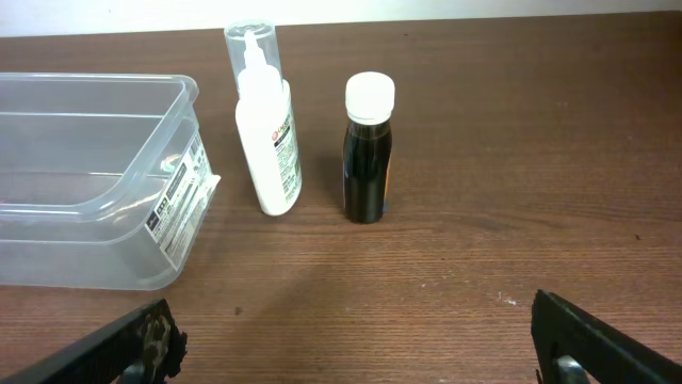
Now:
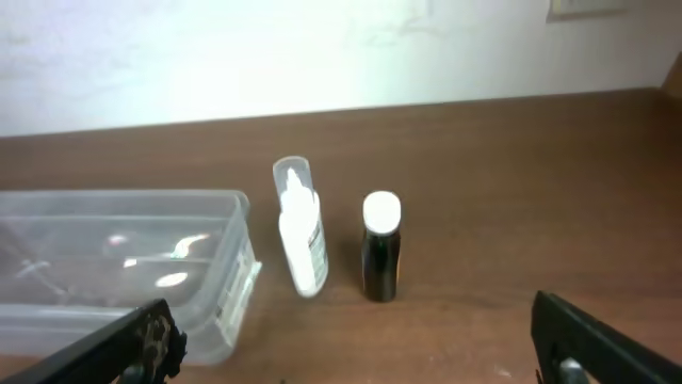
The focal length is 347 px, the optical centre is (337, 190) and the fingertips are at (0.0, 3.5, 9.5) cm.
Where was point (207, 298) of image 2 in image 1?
[130, 193]
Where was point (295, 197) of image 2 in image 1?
[257, 77]
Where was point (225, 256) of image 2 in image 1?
[159, 145]
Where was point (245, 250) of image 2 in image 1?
[195, 154]
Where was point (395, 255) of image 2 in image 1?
[385, 158]
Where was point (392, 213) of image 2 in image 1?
[384, 97]
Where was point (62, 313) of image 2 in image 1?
out of view
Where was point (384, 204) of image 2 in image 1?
[373, 85]
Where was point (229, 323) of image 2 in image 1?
[171, 239]
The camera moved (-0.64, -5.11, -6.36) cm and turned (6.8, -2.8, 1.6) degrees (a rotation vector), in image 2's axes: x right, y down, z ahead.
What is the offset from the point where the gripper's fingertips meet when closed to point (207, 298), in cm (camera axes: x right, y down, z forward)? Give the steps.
In image 1: (130, 193)
Lens distortion: small
With the camera's turn undone = (130, 193) rotated by (-6.8, 2.8, -1.6) degrees = (151, 239)
Parallax in y = 239 - 298 = -59 px
Pixels from centre = 239 - 190 = 49 px
Depth = (focal length * move down - pixels from centre * move ahead) / parallax = (347 * (-5.11) - 49 * (-6.36)) / (-59) = (-1773.17 - (-311.64)) / (-59) = -1461.53 / (-59) = 24.8 cm
Right of the camera = (x - centre x) * depth / focal length = (207 - 337) * 24.8 / 347 = -9.3 cm
Down from the camera = (y - centre y) * depth / focal length = (298 - 190) * 24.8 / 347 = 7.7 cm
From the fingertips = (right, down, depth) - fingertips = (-9.3, 7.7, 24.8) - (0.0, 3.5, 9.5) = (-9.3, 4.2, 15.3) cm
Between the fingers? no
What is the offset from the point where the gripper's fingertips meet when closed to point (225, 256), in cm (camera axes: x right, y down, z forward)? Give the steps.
In image 1: (159, 145)
Lens distortion: small
With the camera's turn undone = (159, 145) rotated by (-6.8, 2.8, -1.6) degrees = (181, 192)
Parallax in y = 192 - 256 = -64 px
Pixels from centre = 192 - 190 = 2 px
Depth = (focal length * move down - pixels from centre * move ahead) / parallax = (347 * (-5.11) - 2 * (-6.36)) / (-64) = (-1773.17 - (-12.72)) / (-64) = -1760.45 / (-64) = 27.5 cm
Right of the camera = (x - centre x) * depth / focal length = (225 - 337) * 27.5 / 347 = -8.9 cm
Down from the camera = (y - centre y) * depth / focal length = (256 - 190) * 27.5 / 347 = 5.2 cm
From the fingertips = (right, down, depth) - fingertips = (-8.9, 5.2, 27.5) - (0.0, 3.5, 9.5) = (-8.9, 1.7, 18.0) cm
Between the fingers? no
